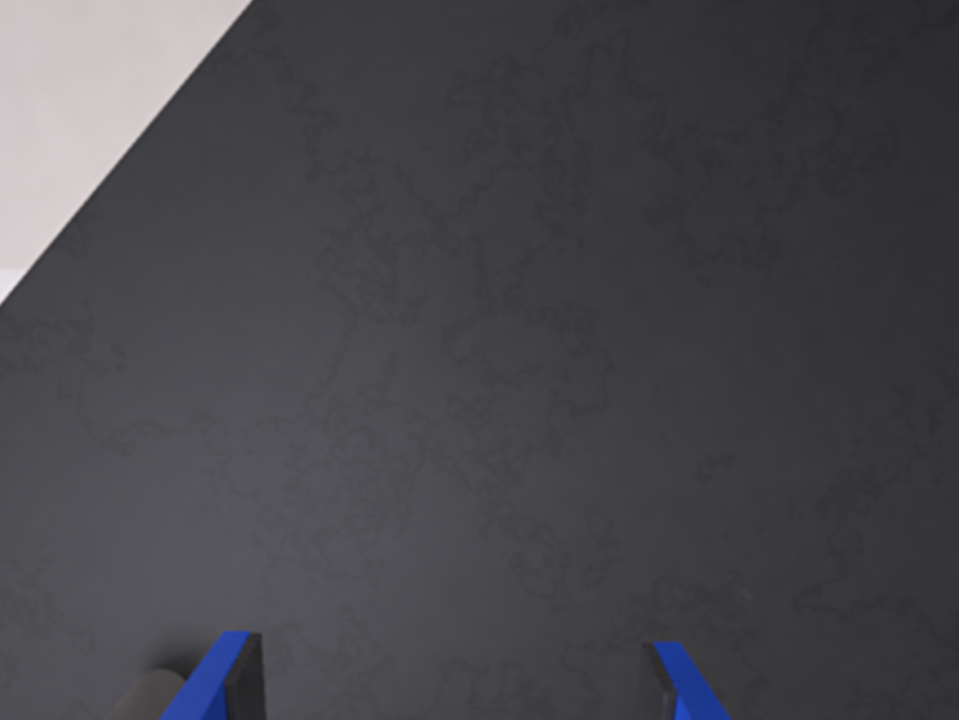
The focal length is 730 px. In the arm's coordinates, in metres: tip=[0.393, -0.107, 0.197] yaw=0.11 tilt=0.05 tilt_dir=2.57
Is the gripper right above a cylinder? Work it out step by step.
Cylinder: at (135, 713)
Spot straight below the gripper: (469, 501)
Error right in the image ≈ -0.118 m
Error up in the image ≈ -0.076 m
Image right, in the arm's axes = (cos(yaw), sin(yaw)) = (cos(0.11), sin(0.11)) = (0.994, 0.110)
Image up, in the arm's axes = (-sin(yaw), cos(yaw)) = (-0.110, 0.994)
Move = error right × image right + error up × image up = -0.118 × (0.994, 0.110) + (-0.076) × (-0.110, 0.994) = (-0.109, -0.089) m
Goal = tip + move = (0.393, -0.107) + (-0.109, -0.089) = (0.284, -0.196) m
Distance to move = √((-0.109)² + (-0.089)²) = 0.141 m
Lined up (within 0.02 m)? 0.141 ≥ 0.02, so no
